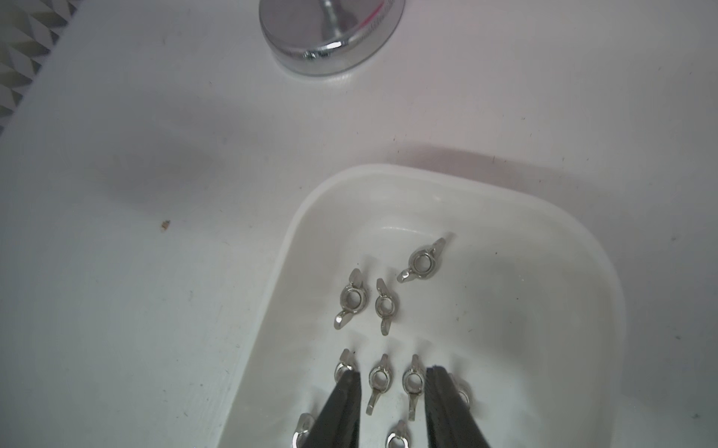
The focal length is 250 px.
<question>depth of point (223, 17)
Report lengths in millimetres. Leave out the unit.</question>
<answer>281</answer>
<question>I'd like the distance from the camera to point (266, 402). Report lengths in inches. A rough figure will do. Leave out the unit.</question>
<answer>7</answer>
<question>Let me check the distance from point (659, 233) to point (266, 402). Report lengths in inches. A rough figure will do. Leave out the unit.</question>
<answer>10</answer>
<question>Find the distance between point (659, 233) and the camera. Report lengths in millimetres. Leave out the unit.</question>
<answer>152</answer>
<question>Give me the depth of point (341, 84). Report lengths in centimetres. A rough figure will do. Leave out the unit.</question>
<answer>22</answer>
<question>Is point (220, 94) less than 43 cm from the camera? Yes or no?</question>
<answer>Yes</answer>
